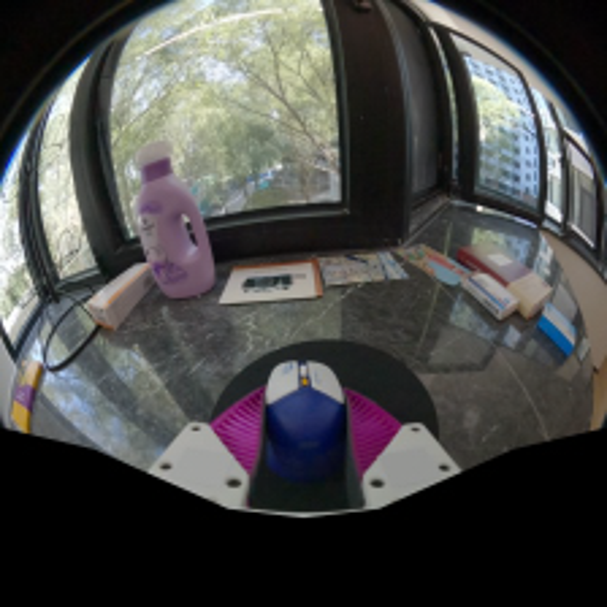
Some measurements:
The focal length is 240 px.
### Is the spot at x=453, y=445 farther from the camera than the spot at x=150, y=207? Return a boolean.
false

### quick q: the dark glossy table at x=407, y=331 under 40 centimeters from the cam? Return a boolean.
true

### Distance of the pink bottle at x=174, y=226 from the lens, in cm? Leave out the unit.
31.2

